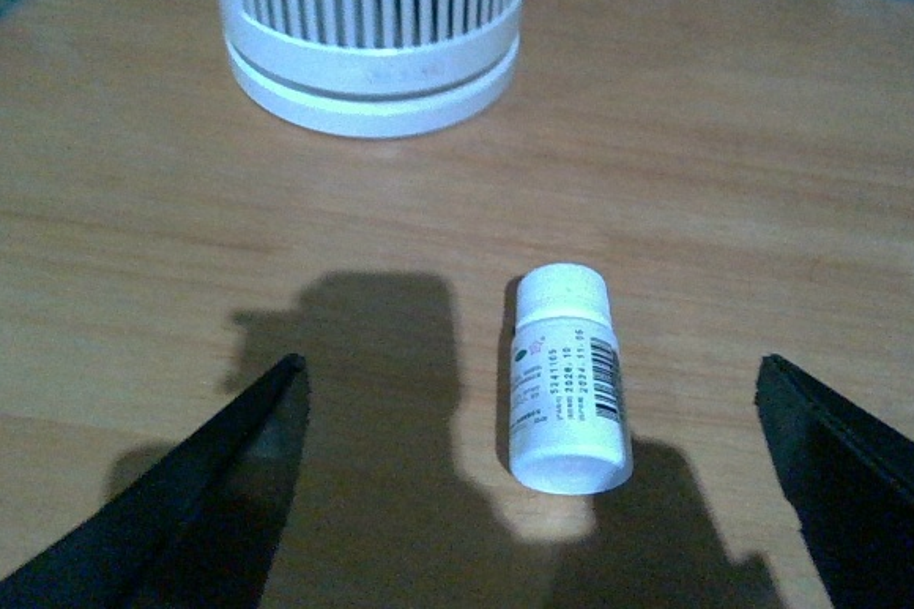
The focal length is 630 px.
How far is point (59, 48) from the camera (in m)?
0.269
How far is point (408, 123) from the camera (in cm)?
24.5
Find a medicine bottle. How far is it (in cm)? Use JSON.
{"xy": [569, 444], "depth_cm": 14.1}
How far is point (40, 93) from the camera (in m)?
0.247
